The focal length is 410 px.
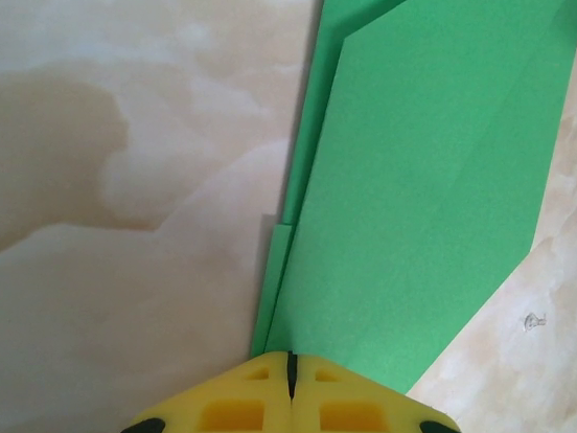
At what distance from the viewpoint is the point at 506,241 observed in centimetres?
12.9

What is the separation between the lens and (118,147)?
0.070 metres

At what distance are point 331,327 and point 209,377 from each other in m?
0.031

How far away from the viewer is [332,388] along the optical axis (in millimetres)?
74

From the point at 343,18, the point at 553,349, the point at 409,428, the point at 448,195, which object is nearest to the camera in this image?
the point at 409,428

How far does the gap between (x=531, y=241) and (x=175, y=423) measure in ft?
0.409

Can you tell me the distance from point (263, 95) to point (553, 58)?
9.8 cm

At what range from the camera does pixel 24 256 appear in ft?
0.217

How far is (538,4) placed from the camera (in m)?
0.116

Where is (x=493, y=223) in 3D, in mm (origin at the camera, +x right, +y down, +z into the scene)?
(62, 2, 124)

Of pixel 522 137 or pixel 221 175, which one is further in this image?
pixel 522 137

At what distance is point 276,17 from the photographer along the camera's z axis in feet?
0.263

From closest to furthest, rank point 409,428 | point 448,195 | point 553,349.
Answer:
point 409,428, point 448,195, point 553,349

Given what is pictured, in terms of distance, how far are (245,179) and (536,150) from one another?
99 mm

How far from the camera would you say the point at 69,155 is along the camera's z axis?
2.63 inches

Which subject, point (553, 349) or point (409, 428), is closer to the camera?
point (409, 428)

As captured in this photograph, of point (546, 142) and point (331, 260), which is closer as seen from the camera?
point (331, 260)

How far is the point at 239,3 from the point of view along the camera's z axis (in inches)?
3.00

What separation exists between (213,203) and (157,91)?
2.3cm

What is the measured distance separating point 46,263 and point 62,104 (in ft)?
0.085

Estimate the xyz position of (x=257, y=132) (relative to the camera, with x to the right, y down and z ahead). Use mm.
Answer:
(-6, -17, 82)

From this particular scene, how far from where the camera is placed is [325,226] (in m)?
0.092

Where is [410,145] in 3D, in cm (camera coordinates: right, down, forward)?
(3.0, -1.7, 10.0)
